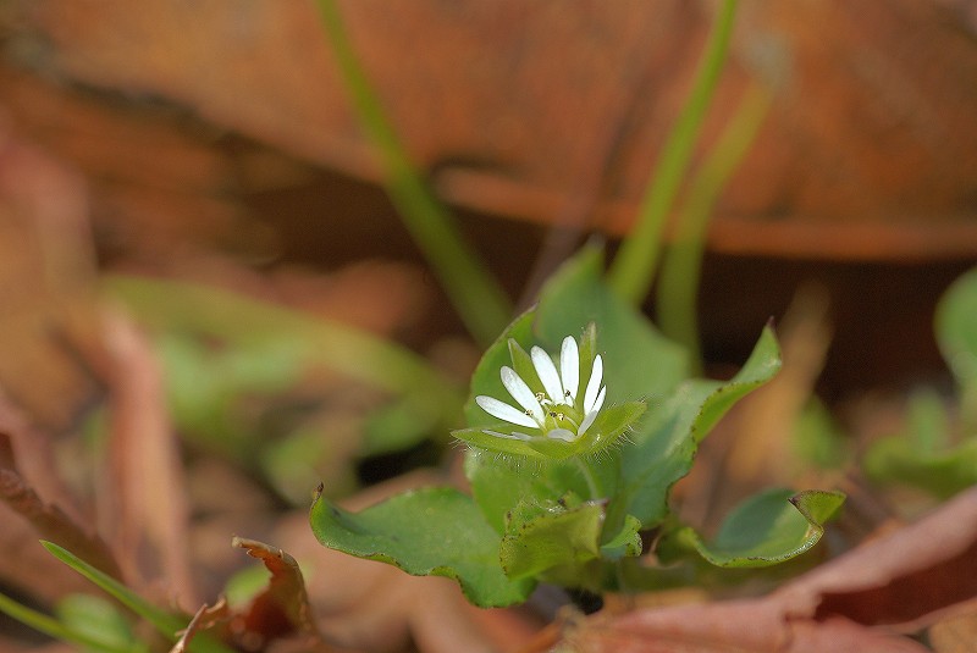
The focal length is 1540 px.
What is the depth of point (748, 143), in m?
0.098
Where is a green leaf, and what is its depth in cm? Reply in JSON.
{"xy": [425, 541], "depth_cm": 7.1}
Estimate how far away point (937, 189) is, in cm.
9.7
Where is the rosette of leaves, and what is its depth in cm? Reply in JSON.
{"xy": [575, 457], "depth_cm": 6.8}
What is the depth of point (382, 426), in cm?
10.3
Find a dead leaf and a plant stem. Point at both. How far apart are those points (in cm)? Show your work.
Dead leaf: pixel (143, 471), depth ≈ 9.1 cm
Plant stem: pixel (697, 223), depth ≈ 9.9 cm
Offset across the image ≈ 3.7 cm
Depth offset = 9.9 - 9.1 = 0.8 cm
Total distance = √(offset across the image² + depth offset²) = √(3.7² + 0.8²) = 3.8 cm
